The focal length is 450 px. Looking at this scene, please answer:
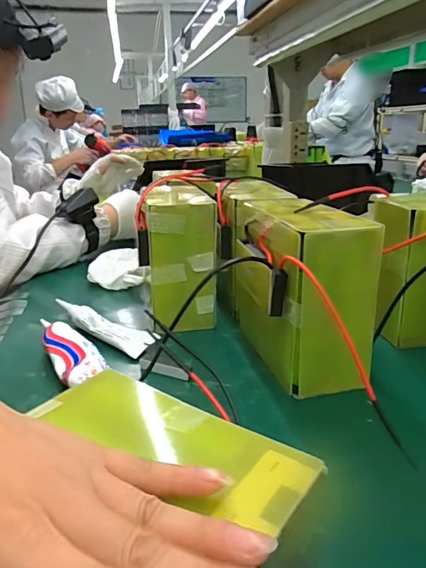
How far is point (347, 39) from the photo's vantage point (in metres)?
1.049

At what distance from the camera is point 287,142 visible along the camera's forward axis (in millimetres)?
1275

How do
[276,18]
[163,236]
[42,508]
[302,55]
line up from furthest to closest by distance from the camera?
[302,55] → [276,18] → [163,236] → [42,508]

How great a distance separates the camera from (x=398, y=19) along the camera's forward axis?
814 mm

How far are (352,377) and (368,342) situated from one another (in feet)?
0.105

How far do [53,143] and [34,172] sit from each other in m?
0.251

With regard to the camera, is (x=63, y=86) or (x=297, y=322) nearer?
(x=297, y=322)

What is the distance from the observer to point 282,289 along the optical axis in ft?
1.240

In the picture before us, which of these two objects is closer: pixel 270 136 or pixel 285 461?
pixel 285 461

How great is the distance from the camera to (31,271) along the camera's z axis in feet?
2.214

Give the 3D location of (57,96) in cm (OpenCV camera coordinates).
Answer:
(-81.3, -98.0, 227.6)

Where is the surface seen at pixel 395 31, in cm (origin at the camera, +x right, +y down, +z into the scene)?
(36.3, -50.1, 87.8)

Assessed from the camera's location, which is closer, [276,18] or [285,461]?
[285,461]

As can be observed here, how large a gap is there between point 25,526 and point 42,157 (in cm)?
245.9

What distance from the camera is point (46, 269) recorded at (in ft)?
2.291

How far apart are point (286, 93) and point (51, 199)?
67.1 centimetres

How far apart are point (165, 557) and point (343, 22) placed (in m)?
0.764

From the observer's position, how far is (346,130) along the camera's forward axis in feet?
8.456

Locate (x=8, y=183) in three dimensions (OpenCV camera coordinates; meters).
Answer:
(-0.467, -0.231, 1.003)

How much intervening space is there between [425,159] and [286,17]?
1.024 m

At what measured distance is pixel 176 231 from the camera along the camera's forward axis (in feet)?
1.565

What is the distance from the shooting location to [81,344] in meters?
0.431

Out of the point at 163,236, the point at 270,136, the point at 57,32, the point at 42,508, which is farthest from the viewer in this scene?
the point at 270,136
